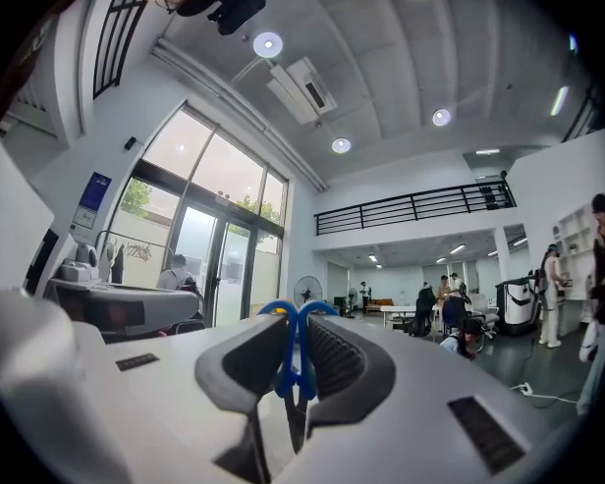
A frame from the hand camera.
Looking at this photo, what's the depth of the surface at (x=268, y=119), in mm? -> 3661
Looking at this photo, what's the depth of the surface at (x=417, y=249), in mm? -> 4221
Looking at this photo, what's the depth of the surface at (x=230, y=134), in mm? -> 2876
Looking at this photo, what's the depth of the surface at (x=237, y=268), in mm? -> 2819
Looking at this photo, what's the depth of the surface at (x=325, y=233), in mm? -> 4670
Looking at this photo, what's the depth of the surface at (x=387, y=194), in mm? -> 3802
